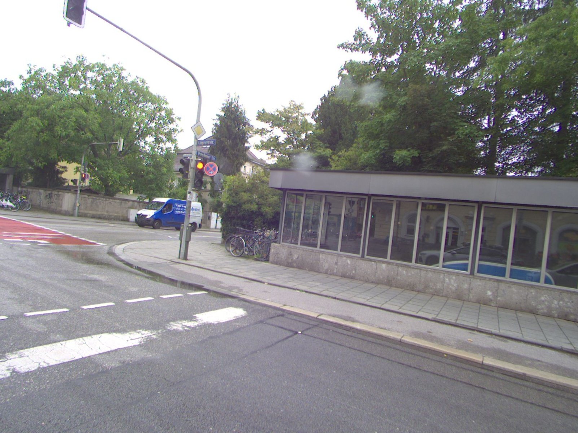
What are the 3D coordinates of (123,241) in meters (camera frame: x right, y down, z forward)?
(-6.97, 1.02, 14.76)

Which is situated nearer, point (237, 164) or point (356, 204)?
point (356, 204)

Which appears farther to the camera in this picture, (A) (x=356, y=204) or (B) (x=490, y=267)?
(A) (x=356, y=204)

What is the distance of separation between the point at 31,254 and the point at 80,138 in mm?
23168

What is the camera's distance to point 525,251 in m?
11.8

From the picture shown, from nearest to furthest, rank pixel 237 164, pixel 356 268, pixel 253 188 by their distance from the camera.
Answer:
pixel 356 268, pixel 253 188, pixel 237 164

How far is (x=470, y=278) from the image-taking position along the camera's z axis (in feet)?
29.6

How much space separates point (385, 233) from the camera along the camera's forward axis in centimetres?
1413

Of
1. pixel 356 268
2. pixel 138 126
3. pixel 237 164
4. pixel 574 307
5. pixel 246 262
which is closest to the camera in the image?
pixel 574 307

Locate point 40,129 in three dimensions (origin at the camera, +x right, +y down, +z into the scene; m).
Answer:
(-17.12, -5.76, 24.21)

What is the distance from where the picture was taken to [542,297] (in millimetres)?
8296

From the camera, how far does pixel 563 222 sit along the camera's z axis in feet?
37.6

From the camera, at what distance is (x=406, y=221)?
13768 mm

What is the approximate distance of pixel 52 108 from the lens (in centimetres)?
2336

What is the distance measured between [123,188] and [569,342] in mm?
31662

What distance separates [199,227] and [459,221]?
22.0 metres

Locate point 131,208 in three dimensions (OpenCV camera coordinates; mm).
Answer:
(-13998, -714, 31354)

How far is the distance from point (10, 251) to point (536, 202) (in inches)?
495

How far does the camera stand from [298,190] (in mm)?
13312

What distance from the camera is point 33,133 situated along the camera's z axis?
23125 mm

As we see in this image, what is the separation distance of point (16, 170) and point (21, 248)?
2822cm

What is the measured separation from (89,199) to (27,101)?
785 centimetres

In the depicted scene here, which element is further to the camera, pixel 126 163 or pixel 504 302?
pixel 126 163
